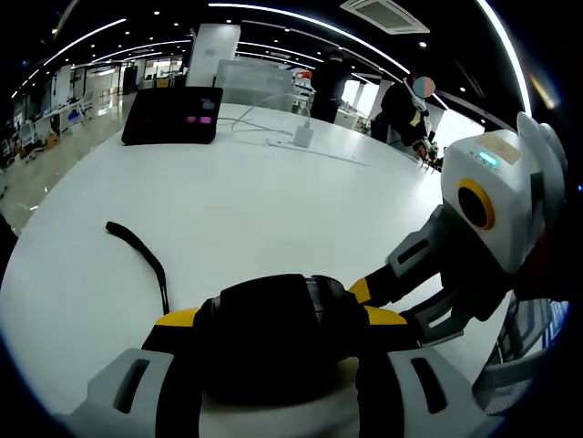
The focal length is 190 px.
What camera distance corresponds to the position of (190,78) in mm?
2952

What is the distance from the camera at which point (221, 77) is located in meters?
0.791

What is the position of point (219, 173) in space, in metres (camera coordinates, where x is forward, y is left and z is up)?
(0.287, 0.108, 0.078)

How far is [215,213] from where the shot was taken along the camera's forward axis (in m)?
0.220

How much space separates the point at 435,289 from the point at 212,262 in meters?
0.307

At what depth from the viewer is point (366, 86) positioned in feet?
15.650

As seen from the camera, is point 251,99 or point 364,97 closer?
point 251,99

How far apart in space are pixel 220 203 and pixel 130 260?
0.436 ft

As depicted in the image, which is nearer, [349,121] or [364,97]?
[349,121]

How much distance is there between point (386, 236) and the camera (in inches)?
11.00

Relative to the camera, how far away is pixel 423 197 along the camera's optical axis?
507 mm

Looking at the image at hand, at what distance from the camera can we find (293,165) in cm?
37.7

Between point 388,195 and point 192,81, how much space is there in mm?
4636

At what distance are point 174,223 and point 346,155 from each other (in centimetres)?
51.7

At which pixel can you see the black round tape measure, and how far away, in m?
(274, 357), 0.059 m

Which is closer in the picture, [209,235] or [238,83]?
[209,235]

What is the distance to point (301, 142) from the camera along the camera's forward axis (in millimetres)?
465

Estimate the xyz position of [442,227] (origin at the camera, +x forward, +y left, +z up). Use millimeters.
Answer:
(102, -108, -4)
